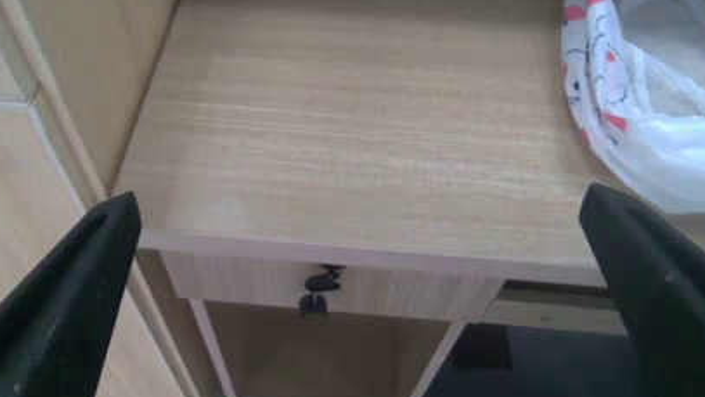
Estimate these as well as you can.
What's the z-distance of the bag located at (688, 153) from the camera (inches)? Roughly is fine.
Depth: 16 inches.
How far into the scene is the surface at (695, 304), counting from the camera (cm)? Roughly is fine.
Maybe 9 centimeters.
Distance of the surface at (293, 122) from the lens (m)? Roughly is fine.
Estimated at 0.48 meters.
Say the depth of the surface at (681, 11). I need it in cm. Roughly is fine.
60 centimeters.
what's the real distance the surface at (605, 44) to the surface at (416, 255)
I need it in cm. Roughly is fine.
I'd say 24 centimeters.
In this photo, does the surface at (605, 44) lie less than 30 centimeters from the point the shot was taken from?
no
